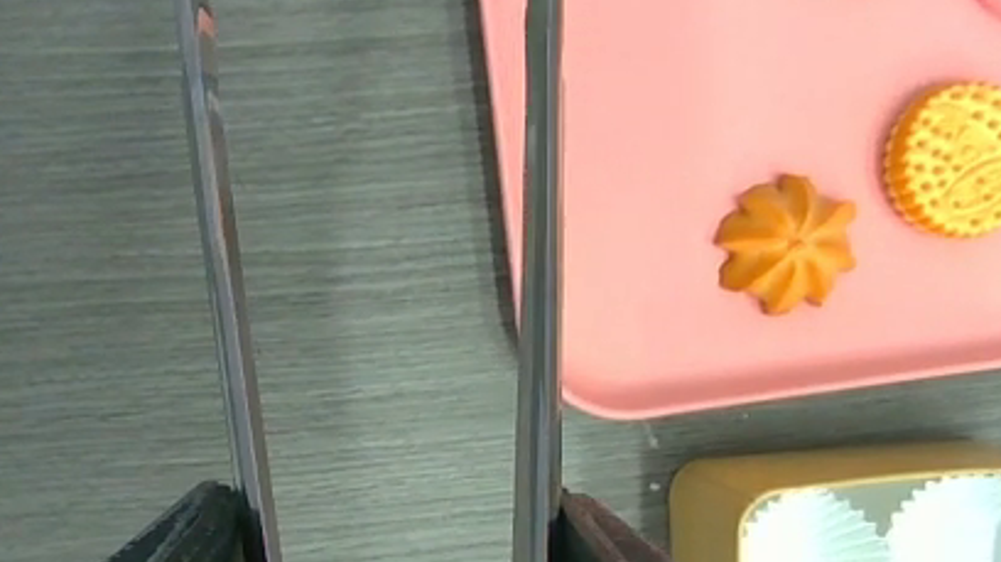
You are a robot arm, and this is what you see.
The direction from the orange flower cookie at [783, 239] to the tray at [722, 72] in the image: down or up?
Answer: up
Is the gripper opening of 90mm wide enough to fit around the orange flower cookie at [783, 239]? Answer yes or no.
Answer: yes
